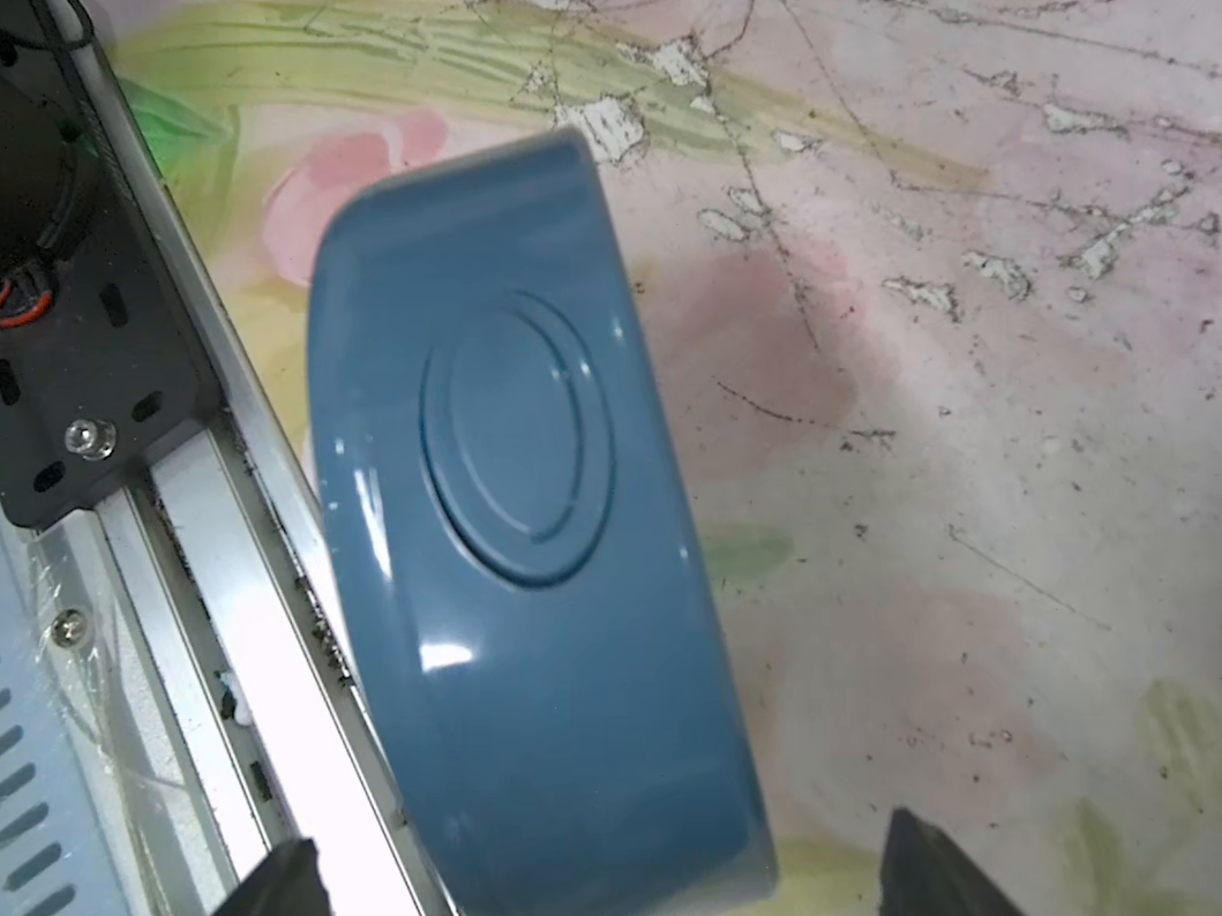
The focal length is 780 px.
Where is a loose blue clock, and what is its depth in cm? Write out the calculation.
Location: (522, 522)
Endpoints: (337, 605), (690, 509)
Apparent size = √((690 - 337)² + (605 - 509)²) = 366 px
Actual size ≈ 3.9 cm
Distance = focal length · actual size / apparent size = 780 · 3.9 / 366 = 8.3 cm
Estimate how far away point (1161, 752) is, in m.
0.174
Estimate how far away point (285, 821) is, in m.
0.207
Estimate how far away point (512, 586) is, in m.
0.081
